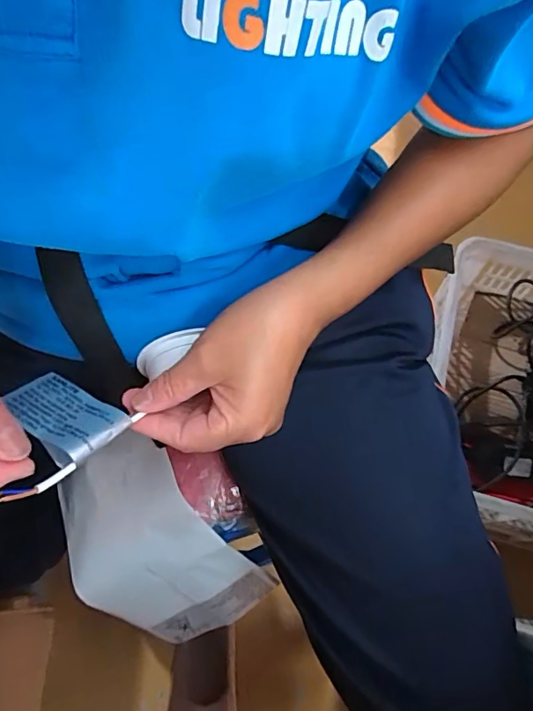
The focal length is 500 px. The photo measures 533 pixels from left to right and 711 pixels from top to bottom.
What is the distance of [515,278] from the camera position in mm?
798

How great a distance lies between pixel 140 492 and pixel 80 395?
0.572 feet

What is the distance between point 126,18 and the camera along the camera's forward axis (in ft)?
0.566

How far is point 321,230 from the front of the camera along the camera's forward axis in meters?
0.329

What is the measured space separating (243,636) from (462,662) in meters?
0.633

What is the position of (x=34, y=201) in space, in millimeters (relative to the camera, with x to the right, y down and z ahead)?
(-100, -67, 220)

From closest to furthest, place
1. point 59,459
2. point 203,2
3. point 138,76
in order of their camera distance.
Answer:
point 203,2 → point 138,76 → point 59,459

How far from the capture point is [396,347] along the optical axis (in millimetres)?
351

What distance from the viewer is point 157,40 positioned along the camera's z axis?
0.173 m

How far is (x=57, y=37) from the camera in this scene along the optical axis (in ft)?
0.583

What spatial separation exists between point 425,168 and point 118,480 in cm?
34.2

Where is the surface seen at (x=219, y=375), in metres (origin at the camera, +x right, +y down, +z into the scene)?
(-0.024, 0.010, 0.261)

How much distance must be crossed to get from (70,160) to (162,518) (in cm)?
30.0

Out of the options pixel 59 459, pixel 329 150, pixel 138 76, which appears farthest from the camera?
pixel 59 459

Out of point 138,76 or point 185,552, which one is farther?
point 185,552

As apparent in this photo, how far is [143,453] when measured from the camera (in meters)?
0.433

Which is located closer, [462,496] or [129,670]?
[462,496]

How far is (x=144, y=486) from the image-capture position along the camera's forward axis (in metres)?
0.427

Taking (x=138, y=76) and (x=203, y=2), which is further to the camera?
(x=138, y=76)

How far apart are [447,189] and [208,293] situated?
0.503ft

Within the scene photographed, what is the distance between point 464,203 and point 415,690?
29.2 centimetres

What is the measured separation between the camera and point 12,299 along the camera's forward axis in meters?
0.312

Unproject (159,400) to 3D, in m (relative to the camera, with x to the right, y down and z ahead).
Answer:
(-0.058, 0.024, 0.277)
